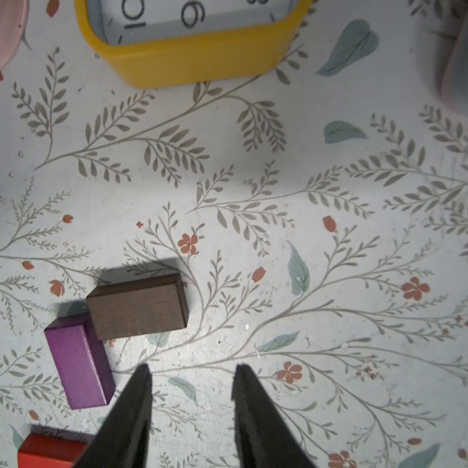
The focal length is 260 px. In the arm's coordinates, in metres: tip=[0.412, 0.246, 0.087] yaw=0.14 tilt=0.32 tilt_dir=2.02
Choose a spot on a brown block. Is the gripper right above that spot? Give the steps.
Brown block: at (141, 306)
Going straight down, the gripper lands at: (210, 292)
Gap right in the image ≈ -0.042 m
Gap up in the image ≈ -0.004 m
Image right, in the arm's axes = (cos(yaw), sin(yaw)) = (cos(0.14), sin(0.14)) = (0.990, 0.140)
Image up, in the arm's axes = (-sin(yaw), cos(yaw)) = (-0.140, 0.990)
Move = gap right × image right + gap up × image up = -0.042 × (0.990, 0.140) + (-0.004) × (-0.140, 0.990) = (-0.041, -0.010) m
Target = tip + move = (0.412, 0.246) + (-0.041, -0.010) = (0.371, 0.236) m
Length of the move = √((-0.041)² + (-0.010)²) = 0.042 m
Lined up (within 0.02 m)? 0.042 ≥ 0.02, so no
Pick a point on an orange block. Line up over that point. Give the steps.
Orange block: at (42, 452)
Going straight down, the gripper lands at: (210, 292)
Gap right in the image ≈ -0.123 m
Gap up in the image ≈ -0.120 m
Image right, in the arm's axes = (cos(yaw), sin(yaw)) = (cos(0.14), sin(0.14)) = (0.990, 0.140)
Image up, in the arm's axes = (-sin(yaw), cos(yaw)) = (-0.140, 0.990)
Move = gap right × image right + gap up × image up = -0.123 × (0.990, 0.140) + (-0.120) × (-0.140, 0.990) = (-0.105, -0.136) m
Target = tip + move = (0.412, 0.246) + (-0.105, -0.136) = (0.307, 0.110) m
Length of the move = √((-0.105)² + (-0.136)²) = 0.172 m
Lined up before the move (within 0.02 m)? 0.172 ≥ 0.02, so no
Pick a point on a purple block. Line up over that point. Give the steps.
Purple block: at (76, 348)
Going straight down, the gripper lands at: (210, 292)
Gap right in the image ≈ -0.087 m
Gap up in the image ≈ -0.034 m
Image right, in the arm's axes = (cos(yaw), sin(yaw)) = (cos(0.14), sin(0.14)) = (0.990, 0.140)
Image up, in the arm's axes = (-sin(yaw), cos(yaw)) = (-0.140, 0.990)
Move = gap right × image right + gap up × image up = -0.087 × (0.990, 0.140) + (-0.034) × (-0.140, 0.990) = (-0.081, -0.046) m
Target = tip + move = (0.412, 0.246) + (-0.081, -0.046) = (0.331, 0.200) m
Length of the move = √((-0.081)² + (-0.046)²) = 0.093 m
Lined up before the move (within 0.02 m)? 0.093 ≥ 0.02, so no
